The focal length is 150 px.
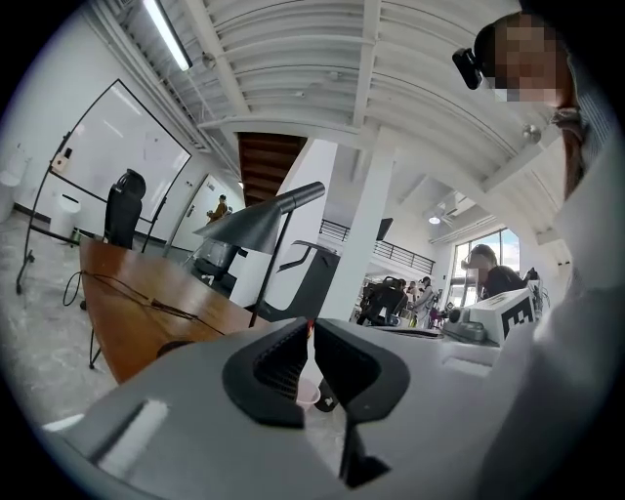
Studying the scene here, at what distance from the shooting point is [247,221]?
247 mm

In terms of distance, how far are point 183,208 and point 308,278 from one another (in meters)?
3.472

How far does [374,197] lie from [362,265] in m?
0.609

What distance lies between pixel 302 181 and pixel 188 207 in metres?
3.031

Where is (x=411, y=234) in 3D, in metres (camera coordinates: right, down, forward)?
(5.422, -0.725, 7.127)

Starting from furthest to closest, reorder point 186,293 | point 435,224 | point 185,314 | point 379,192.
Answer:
point 435,224 > point 379,192 > point 186,293 > point 185,314

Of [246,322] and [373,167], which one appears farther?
[373,167]

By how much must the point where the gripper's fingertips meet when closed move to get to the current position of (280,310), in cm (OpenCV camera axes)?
(-33.8, 60.5, 137.0)

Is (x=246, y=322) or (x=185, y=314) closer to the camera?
(x=185, y=314)

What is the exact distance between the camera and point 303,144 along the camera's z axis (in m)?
1.963

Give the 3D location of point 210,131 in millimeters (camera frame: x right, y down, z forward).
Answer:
(-1953, -2256, 2057)

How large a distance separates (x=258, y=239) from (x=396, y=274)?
26.909 ft

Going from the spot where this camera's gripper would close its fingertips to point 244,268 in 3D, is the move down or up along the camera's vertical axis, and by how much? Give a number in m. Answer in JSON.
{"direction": "down", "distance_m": 0.145}

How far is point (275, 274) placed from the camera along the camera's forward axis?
63.67 inches

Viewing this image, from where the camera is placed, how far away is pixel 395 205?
727.4 cm

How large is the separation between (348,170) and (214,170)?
4542mm

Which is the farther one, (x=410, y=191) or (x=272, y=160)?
(x=410, y=191)

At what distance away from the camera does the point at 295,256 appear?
1.632 metres

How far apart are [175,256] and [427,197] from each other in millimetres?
9086

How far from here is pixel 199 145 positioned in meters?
2.362

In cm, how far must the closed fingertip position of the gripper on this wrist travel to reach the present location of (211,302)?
68.4

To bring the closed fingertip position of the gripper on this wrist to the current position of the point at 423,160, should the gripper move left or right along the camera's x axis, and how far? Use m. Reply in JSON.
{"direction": "right", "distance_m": 1.299}

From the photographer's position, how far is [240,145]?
2.183 m

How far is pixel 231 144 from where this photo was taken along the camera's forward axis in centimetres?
223.9

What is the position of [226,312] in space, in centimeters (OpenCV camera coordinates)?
(-36.9, 28.0, 55.3)

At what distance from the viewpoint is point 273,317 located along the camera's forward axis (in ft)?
4.823

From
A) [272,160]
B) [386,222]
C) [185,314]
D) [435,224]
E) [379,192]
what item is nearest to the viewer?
[185,314]
